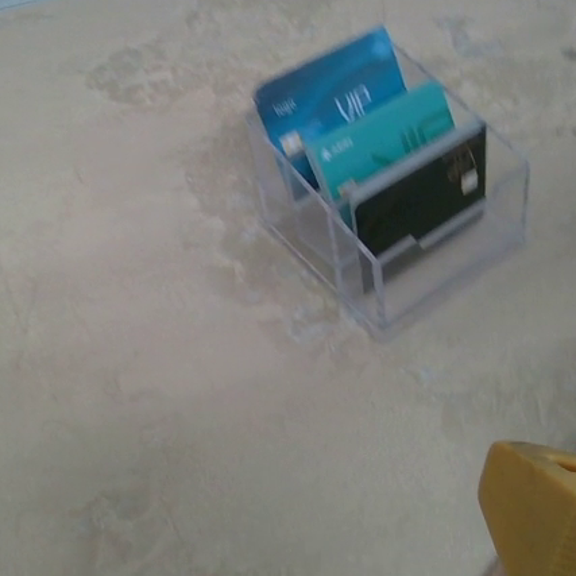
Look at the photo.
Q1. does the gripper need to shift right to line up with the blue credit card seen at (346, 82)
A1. Yes

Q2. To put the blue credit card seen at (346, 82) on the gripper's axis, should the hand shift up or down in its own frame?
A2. Up

